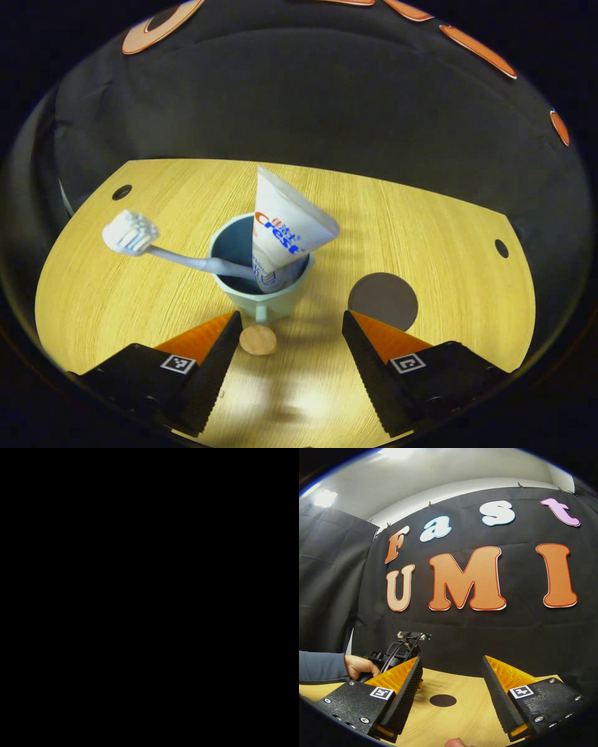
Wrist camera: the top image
- Say whether the toothbrush located at (x=200, y=263) sits closer to the lens than pixel (x=406, y=320) does.
- yes
- Of pixel (x=182, y=349) and the wooden counter located at (x=152, y=299), is the latter farther from the camera?
- yes
- Which one is deeper in the image, pixel (x=285, y=346) or the coaster located at (x=382, y=301)?
- the coaster located at (x=382, y=301)
- Tell me the distance from the viewpoint to pixel (x=323, y=262).
- 9.9 inches
